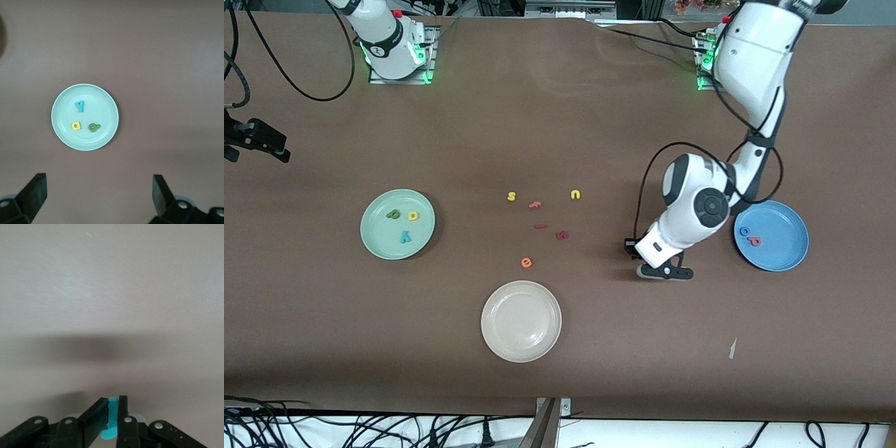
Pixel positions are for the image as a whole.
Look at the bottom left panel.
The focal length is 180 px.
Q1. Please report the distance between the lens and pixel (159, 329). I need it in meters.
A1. About 0.196 meters.

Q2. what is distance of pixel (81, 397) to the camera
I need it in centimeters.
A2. Depth: 19.0 centimeters.

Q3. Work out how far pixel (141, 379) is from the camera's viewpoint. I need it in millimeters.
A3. Maybe 198 millimeters.

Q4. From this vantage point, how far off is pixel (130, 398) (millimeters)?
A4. Its depth is about 198 millimeters.

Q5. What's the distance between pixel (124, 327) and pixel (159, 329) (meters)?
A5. About 0.040 meters, straight-line.

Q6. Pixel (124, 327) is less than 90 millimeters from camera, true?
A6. no

